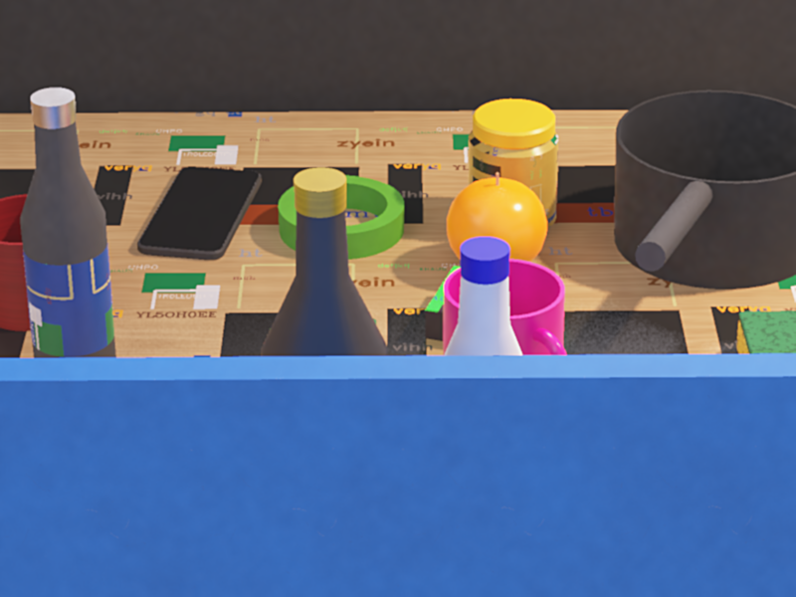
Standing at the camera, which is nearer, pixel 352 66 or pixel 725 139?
pixel 725 139

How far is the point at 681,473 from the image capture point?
1101 millimetres

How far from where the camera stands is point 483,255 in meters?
1.409

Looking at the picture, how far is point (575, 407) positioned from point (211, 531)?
0.185m

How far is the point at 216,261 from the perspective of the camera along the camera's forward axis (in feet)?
6.176

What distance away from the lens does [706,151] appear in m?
1.959

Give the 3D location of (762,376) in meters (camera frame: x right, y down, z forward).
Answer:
(0.168, 0.036, 1.074)

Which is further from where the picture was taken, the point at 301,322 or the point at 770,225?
the point at 770,225

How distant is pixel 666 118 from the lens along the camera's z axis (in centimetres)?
193.5

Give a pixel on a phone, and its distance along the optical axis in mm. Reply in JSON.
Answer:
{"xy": [200, 213], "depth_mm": 1937}

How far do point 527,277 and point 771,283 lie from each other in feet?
0.812

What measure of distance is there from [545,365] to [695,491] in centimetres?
9.6

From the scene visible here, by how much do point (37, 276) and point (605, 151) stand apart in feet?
1.980

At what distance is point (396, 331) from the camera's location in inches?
70.24

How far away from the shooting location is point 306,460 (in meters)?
1.097

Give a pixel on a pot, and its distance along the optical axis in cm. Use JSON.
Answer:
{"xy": [721, 214], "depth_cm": 180.3}

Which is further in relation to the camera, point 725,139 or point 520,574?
point 725,139

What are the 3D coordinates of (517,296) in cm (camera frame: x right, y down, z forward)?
(8.8, -0.2, 171.0)

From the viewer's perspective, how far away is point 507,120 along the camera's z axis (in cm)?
188.1
